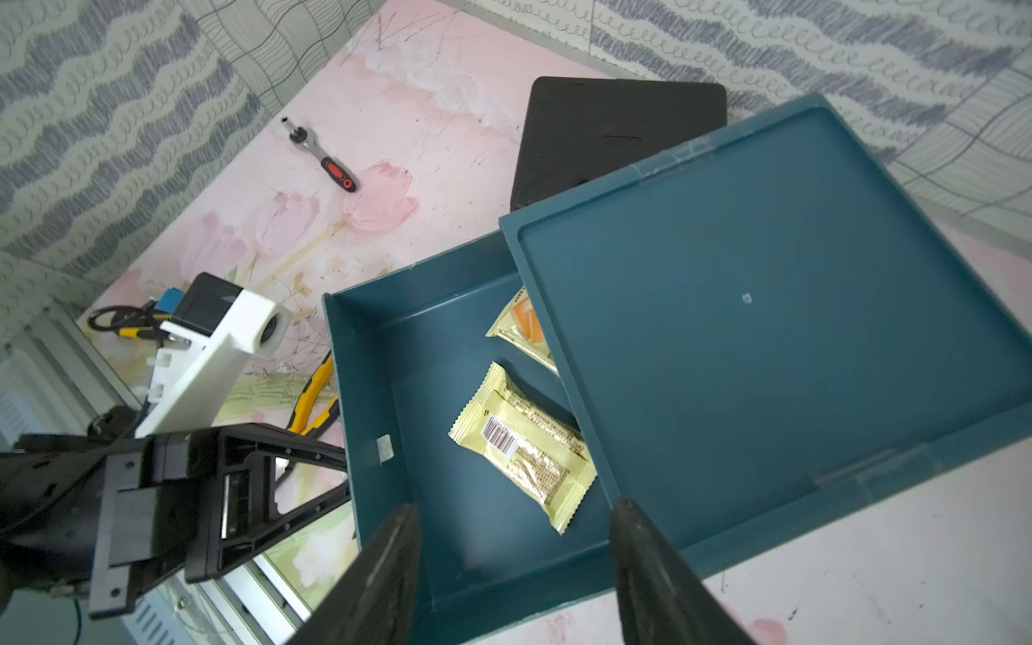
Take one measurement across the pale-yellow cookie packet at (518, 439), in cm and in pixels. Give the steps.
Physical span ≈ 9.3 cm
Opposite edges: (472, 398), (584, 496)
Span in pixels = √((584 − 472)² + (496 − 398)²) = 149 px
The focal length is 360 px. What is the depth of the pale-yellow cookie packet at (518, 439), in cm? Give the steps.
Depth = focal length × physical span / span in pixels = 360 × 9.3 / 149 = 22.5 cm
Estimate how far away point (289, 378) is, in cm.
43.3
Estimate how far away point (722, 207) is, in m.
0.195
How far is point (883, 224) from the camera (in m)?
0.182
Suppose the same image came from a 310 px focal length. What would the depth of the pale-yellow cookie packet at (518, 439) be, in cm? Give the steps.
Depth = focal length × physical span / span in pixels = 310 × 9.3 / 149 = 19.3 cm
